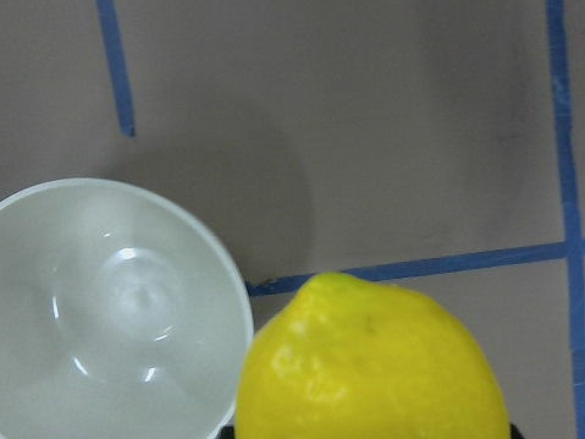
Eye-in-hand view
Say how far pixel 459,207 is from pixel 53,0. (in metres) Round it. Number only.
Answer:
0.25
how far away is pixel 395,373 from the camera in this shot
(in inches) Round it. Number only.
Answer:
5
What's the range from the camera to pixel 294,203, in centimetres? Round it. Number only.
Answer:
33
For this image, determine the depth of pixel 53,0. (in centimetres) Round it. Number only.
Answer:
33
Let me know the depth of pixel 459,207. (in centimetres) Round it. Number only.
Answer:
32
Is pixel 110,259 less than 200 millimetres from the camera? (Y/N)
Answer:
N
